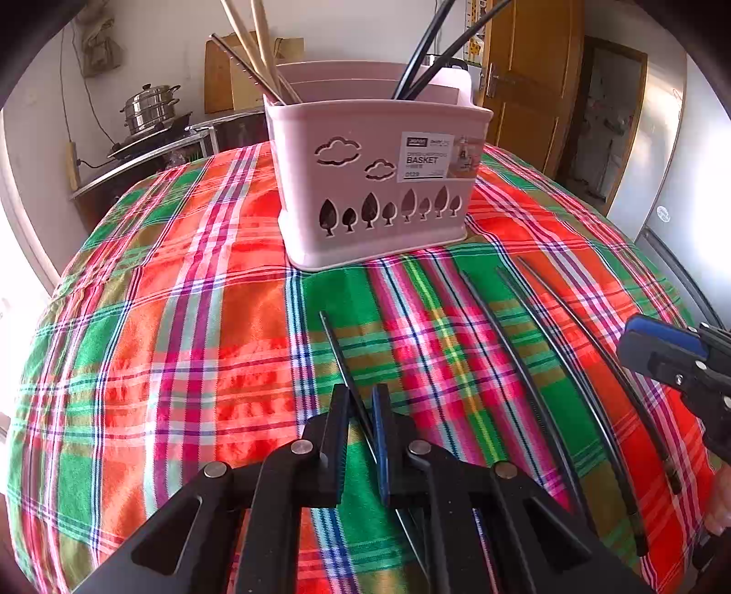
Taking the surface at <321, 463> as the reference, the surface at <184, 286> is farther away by 9.6 cm.
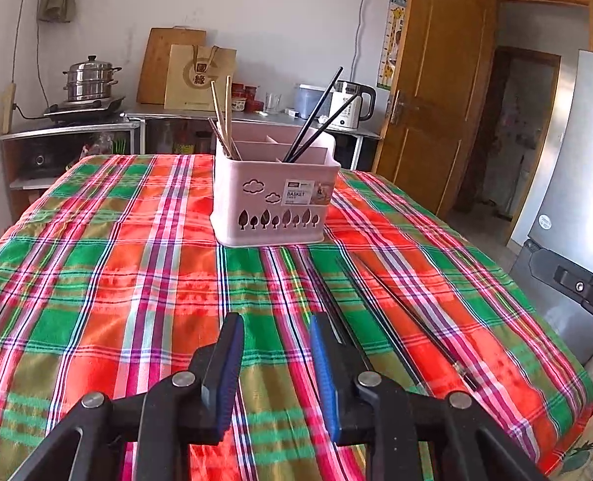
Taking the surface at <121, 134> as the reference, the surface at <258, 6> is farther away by 23.1 cm.
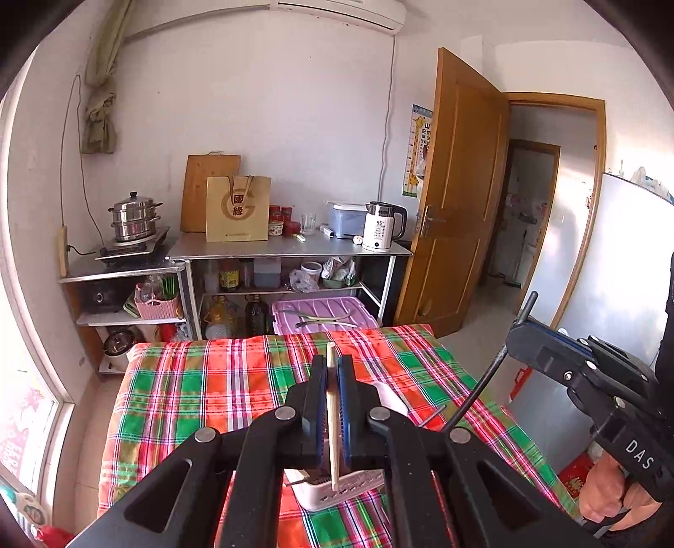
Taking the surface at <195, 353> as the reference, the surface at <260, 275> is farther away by 94.3 cm.
